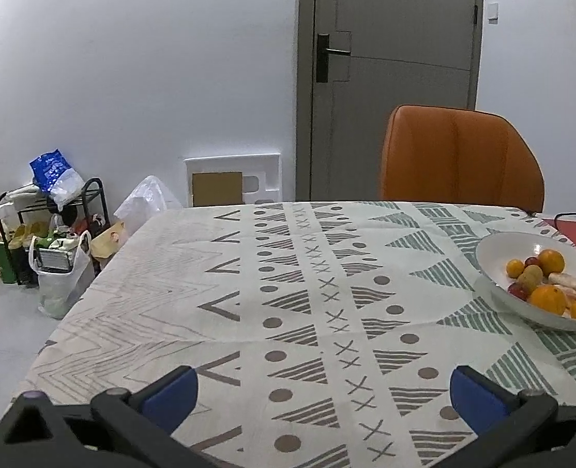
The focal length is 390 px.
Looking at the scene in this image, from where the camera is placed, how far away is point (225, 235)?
0.547m

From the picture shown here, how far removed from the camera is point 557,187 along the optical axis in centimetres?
112.7

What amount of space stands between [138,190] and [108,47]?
729 mm

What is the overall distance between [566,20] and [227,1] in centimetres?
137.8

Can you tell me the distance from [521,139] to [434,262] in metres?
0.661

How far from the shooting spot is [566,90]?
1012mm

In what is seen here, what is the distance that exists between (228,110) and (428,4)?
1.075 m

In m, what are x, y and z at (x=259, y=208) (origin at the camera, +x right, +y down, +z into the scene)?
(-0.047, -0.043, 0.633)

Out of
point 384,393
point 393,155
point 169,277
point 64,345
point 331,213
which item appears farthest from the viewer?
point 393,155

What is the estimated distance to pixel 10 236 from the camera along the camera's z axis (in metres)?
1.715

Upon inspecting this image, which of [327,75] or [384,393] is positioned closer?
[384,393]

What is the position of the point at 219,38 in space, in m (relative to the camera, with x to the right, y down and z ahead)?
(-0.325, -0.892, 1.574)

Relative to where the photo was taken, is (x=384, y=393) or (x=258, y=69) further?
(x=258, y=69)

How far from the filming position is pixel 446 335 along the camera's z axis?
0.334m

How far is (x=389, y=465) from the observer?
0.697 feet

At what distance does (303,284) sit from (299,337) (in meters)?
0.078

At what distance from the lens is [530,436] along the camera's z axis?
6.3cm

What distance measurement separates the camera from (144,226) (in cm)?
59.2

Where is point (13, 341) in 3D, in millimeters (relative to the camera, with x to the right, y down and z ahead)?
(-1276, 437, 1380)

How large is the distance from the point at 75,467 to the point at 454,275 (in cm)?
44.7

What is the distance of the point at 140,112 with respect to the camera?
5.543ft

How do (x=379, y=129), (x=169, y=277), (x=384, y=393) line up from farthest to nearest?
(x=379, y=129) → (x=169, y=277) → (x=384, y=393)

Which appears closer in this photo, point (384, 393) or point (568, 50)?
point (384, 393)
